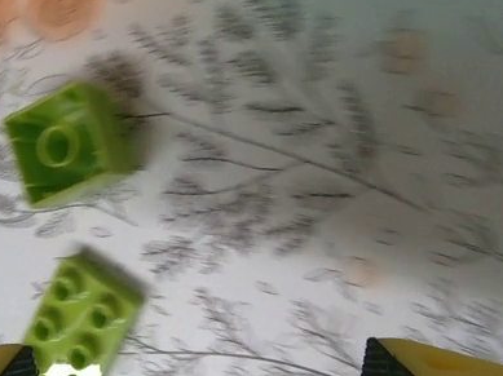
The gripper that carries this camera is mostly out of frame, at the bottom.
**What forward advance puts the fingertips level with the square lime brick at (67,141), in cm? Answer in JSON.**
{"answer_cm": 8.4}

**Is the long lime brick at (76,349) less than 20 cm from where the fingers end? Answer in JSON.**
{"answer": true}

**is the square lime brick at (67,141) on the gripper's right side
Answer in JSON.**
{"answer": false}

